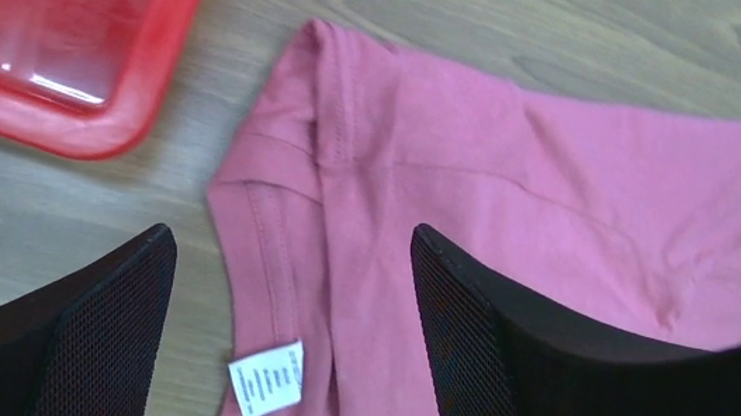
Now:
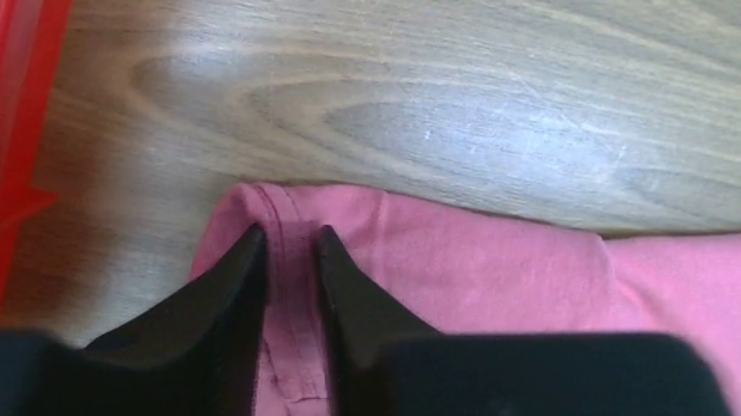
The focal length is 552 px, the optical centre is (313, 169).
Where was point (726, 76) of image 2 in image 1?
[570, 9]
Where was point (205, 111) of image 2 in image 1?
out of view
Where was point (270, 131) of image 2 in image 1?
[312, 3]
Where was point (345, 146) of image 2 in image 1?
[355, 19]
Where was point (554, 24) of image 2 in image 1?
out of view
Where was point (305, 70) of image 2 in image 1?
out of view
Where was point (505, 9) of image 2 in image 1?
out of view
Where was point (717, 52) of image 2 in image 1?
out of view
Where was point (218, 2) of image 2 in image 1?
out of view
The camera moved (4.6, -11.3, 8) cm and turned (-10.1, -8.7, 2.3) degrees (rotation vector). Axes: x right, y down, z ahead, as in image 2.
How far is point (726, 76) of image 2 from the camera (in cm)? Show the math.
Same point in image 1: (570, 9)
Lens distortion: small
With the camera's turn undone = (570, 9) rotated by (10.1, 8.7, -2.3) degrees = (696, -139)
Disparity in y = -139 - 76 = -215 px
Pixels from centre = -139 - 169 = -308 px
Depth = (focal length * move down - pixels from centre * move ahead) / disparity = (552 * (-11.3) - (-308) * 8) / (-215) = (-6237.6 - (-2464)) / (-215) = -3773.6 / (-215) = 17.6 cm
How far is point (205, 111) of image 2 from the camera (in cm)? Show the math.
Same point in image 1: out of view, so can't triangulate
Estimated depth: about 15.9 cm
